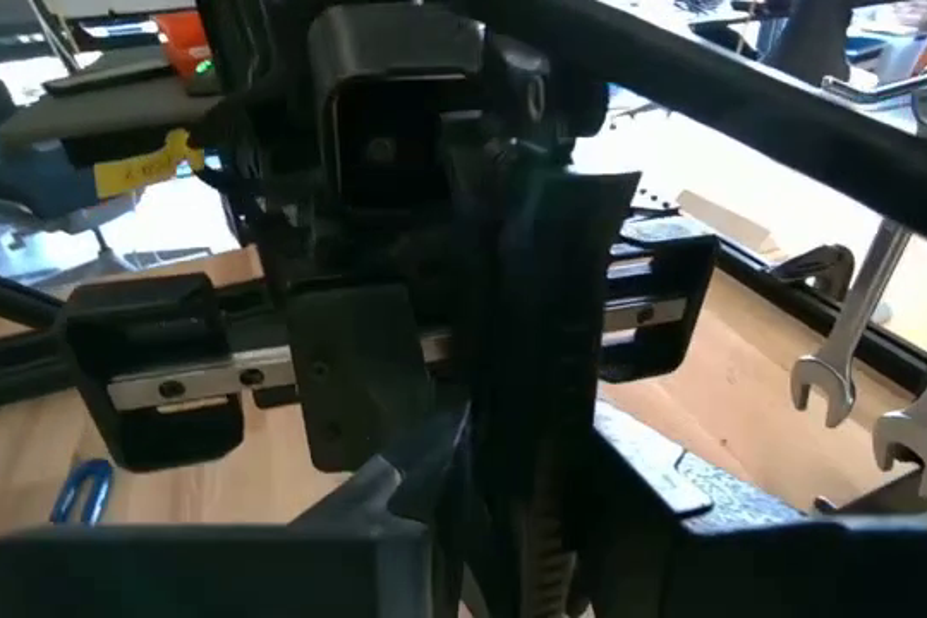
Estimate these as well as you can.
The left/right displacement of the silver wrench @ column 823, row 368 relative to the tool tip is 14.1 cm right.
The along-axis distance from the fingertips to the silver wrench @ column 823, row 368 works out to 11.4 cm.
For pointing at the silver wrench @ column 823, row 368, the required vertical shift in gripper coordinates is down.
